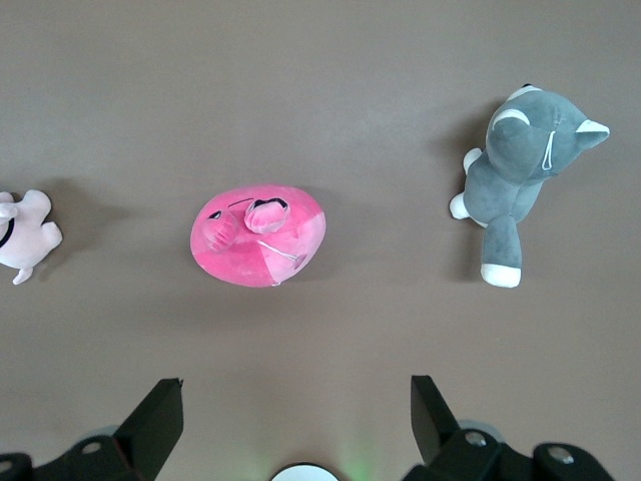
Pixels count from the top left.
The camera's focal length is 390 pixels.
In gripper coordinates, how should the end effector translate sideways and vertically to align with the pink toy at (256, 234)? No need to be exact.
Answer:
Move 7 centimetres to the left and 3 centimetres up.
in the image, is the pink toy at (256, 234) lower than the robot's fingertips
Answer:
No.
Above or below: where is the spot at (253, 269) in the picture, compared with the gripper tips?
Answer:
The spot at (253, 269) appears above the gripper tips in the picture.
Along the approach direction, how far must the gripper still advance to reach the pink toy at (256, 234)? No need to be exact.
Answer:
32 centimetres.
